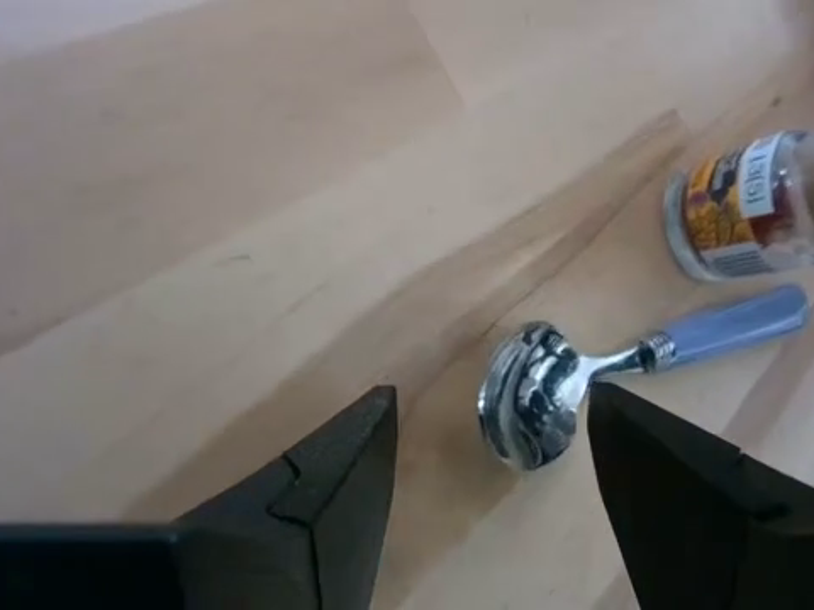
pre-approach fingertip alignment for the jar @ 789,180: right: 8.6 cm, up: 3.7 cm
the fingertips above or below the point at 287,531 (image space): above
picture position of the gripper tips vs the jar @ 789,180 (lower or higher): lower
